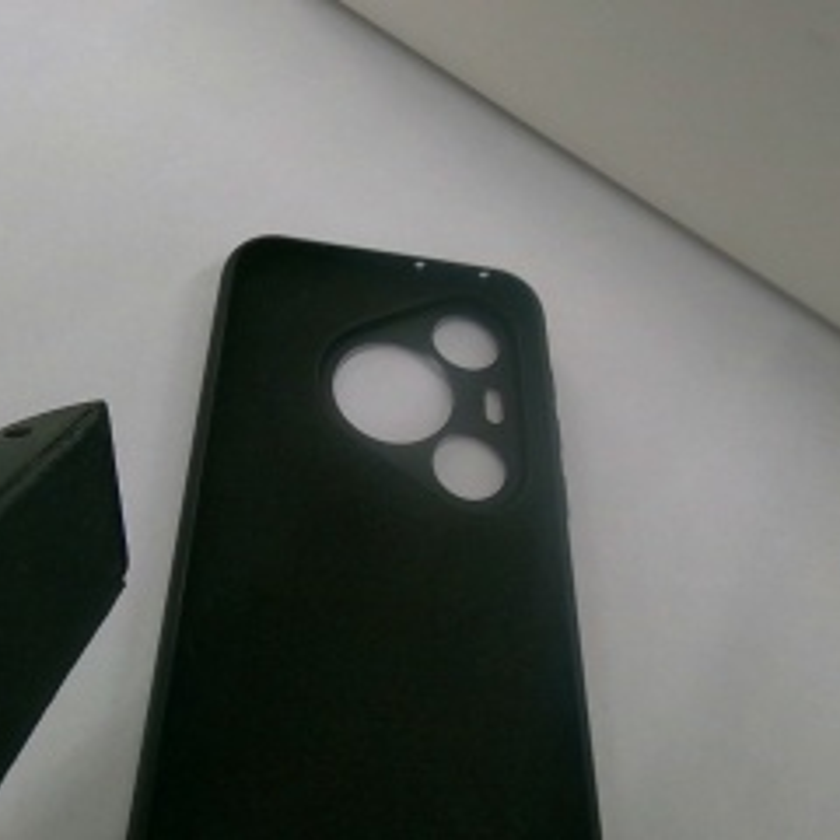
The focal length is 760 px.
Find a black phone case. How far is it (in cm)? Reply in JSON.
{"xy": [365, 712], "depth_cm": 13.8}
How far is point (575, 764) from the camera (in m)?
0.14
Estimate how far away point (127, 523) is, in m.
0.15
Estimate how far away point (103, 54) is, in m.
0.22
